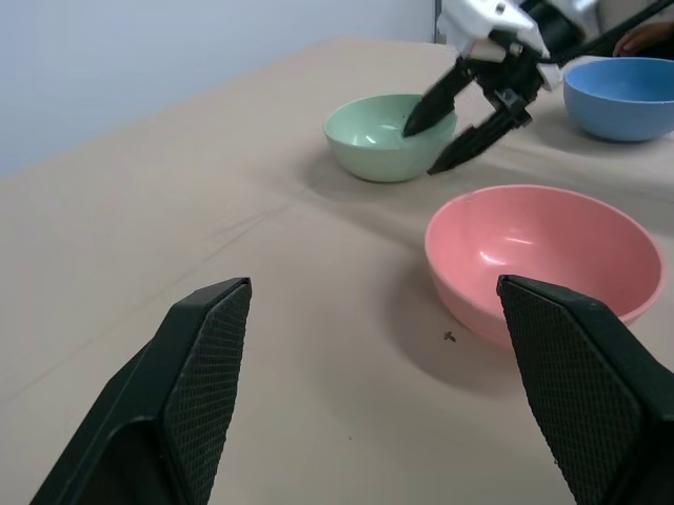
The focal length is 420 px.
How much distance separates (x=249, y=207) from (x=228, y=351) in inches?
12.57

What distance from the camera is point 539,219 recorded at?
29.0 cm

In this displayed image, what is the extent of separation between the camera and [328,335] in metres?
0.266

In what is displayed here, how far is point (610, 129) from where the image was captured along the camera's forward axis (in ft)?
1.313

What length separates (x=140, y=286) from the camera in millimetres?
324

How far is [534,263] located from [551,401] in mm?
227

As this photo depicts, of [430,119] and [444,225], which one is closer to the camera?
[444,225]

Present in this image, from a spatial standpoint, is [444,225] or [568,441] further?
[444,225]

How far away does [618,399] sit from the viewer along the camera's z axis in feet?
0.197

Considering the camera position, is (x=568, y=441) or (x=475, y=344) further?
(x=475, y=344)

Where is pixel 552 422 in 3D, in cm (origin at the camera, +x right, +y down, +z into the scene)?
(4.1, 3.2, 7.8)

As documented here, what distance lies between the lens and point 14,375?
272 millimetres

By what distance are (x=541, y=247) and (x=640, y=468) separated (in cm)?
25.3

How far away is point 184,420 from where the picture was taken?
0.062m

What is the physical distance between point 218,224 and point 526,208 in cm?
25.4

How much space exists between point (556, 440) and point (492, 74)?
0.941 ft

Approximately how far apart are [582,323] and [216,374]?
6.5 cm

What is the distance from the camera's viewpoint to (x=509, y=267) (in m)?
0.286

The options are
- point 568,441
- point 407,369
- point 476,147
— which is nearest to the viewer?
point 568,441

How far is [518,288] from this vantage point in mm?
93

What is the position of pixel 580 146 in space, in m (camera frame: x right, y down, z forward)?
(0.241, -0.107, 0.406)

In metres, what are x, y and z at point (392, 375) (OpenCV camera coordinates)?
(0.032, 0.070, 0.238)

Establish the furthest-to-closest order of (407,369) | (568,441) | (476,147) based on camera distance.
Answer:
(476,147) > (407,369) > (568,441)
